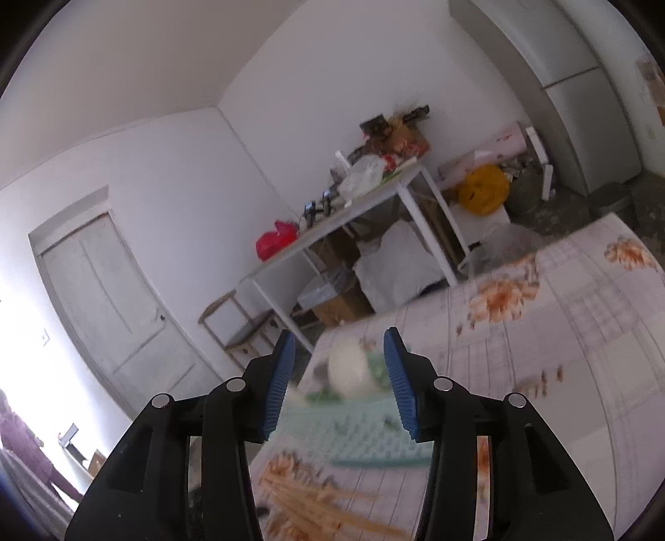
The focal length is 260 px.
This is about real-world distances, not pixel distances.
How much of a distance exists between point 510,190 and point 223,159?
2.59 meters

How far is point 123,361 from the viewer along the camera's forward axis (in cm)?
132.3

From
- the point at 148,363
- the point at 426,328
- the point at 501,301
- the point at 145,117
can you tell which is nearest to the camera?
the point at 501,301

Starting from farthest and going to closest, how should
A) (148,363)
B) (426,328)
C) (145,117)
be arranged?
(145,117) > (148,363) > (426,328)

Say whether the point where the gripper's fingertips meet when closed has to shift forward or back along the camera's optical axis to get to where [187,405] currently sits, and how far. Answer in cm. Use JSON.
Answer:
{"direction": "back", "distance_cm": 6.8}

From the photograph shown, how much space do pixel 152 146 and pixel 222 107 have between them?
108.4 centimetres

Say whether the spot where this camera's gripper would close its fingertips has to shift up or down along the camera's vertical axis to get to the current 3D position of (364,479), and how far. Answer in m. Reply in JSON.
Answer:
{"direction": "down", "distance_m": 0.204}

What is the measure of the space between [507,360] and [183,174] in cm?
259.1

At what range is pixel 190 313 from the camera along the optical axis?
5.744ft

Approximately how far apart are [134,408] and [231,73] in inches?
129.67

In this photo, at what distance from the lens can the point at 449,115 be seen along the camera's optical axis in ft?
4.93

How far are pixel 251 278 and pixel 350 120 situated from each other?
5.022 feet

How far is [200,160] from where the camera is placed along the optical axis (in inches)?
83.49

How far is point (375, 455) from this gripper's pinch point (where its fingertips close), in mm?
195

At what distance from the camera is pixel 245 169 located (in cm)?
248.6

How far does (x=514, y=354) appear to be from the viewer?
25.2cm

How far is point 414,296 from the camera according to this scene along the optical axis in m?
1.50

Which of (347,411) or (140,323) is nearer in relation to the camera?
(347,411)

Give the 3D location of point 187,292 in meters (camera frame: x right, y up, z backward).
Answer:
(-1.161, -0.139, -1.781)

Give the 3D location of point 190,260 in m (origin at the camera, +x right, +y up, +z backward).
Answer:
(-1.186, 0.118, -1.861)

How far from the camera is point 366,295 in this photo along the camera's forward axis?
151.6 cm

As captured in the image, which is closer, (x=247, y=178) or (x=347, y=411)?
(x=347, y=411)

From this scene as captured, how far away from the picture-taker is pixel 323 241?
199.5 centimetres

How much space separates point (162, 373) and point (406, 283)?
188.0cm

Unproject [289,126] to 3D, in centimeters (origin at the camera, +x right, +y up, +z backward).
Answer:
(-43.8, 144.7, -218.0)

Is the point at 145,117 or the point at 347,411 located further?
the point at 145,117

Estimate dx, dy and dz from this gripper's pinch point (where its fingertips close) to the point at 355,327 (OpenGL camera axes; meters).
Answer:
(0.049, -0.087, -0.456)
